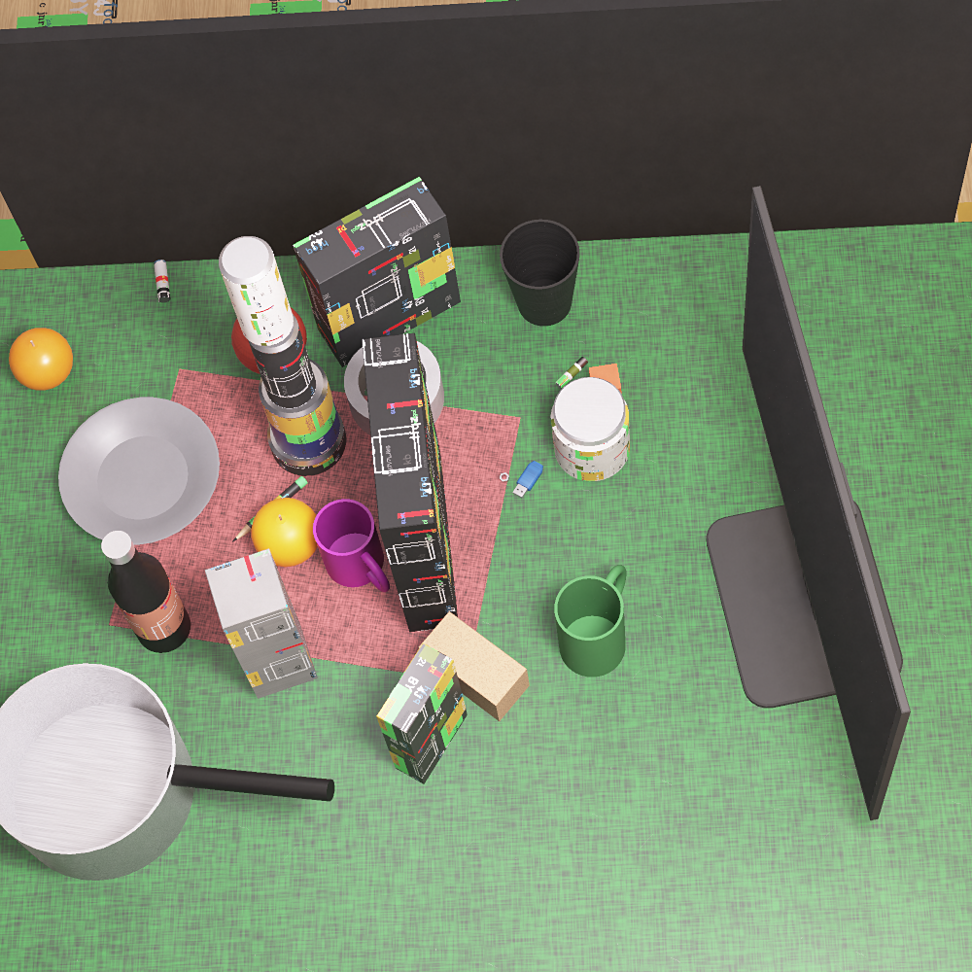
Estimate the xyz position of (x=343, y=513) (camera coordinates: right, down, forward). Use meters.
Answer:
(-0.153, 0.030, 2.435)

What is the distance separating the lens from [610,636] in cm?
231.0

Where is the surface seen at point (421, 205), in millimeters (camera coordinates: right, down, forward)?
(-69, -300, 2431)

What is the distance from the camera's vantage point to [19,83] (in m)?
2.653

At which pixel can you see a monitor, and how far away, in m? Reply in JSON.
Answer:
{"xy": [806, 547], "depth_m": 2.284}

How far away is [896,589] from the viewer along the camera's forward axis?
241.7 centimetres

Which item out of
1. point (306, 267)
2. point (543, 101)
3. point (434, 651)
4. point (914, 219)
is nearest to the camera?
point (434, 651)

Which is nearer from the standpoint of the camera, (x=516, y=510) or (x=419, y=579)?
(x=419, y=579)

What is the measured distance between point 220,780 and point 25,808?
25.8 cm

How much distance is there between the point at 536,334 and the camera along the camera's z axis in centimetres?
257.5

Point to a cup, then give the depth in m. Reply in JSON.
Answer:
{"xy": [541, 269], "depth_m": 2.583}

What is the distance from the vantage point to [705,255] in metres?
2.601

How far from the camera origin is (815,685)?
236.9 centimetres

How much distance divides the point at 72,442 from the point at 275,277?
464mm

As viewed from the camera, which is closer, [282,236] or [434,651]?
[434,651]

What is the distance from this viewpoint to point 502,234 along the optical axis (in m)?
2.984

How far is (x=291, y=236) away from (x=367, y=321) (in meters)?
0.498

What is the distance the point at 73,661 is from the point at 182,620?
135mm

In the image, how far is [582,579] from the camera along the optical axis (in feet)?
7.645
